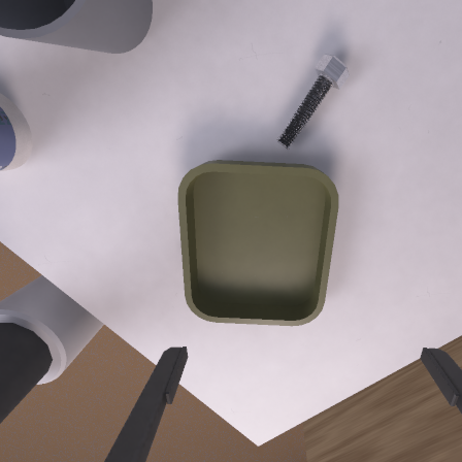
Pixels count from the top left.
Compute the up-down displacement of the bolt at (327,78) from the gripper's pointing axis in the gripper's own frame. 8.5 cm up
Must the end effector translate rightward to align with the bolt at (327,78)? yes
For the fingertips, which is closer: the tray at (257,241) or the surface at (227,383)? the tray at (257,241)
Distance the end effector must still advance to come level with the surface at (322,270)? 13.7 cm
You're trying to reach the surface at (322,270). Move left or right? right
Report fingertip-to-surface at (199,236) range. 17.7 cm
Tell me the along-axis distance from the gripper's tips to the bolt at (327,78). 15.1 cm
